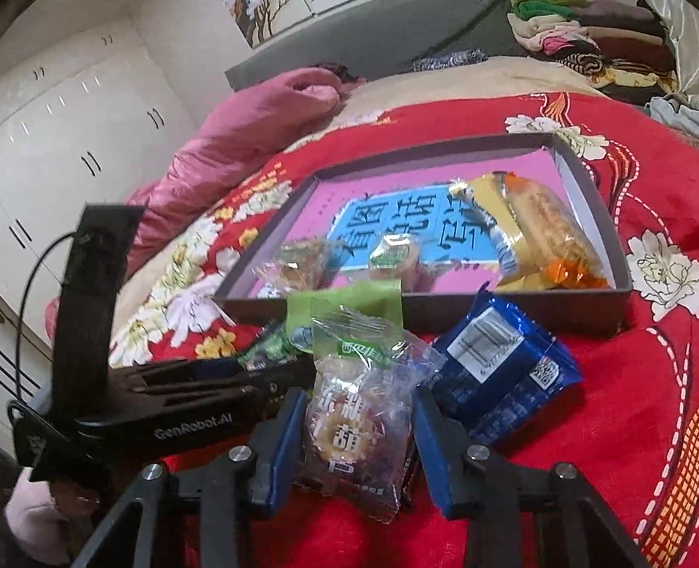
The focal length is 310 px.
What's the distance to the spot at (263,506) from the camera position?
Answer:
From the viewpoint of this photo, the spot at (263,506) is 5.5 centimetres away.
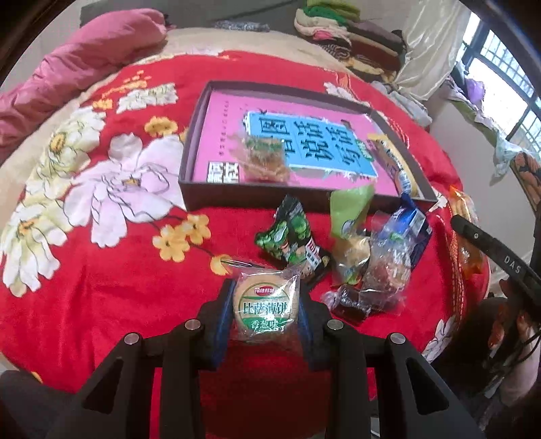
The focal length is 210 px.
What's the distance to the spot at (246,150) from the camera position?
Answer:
From the viewpoint of this photo, the spot at (246,150) is 17.6 centimetres away.
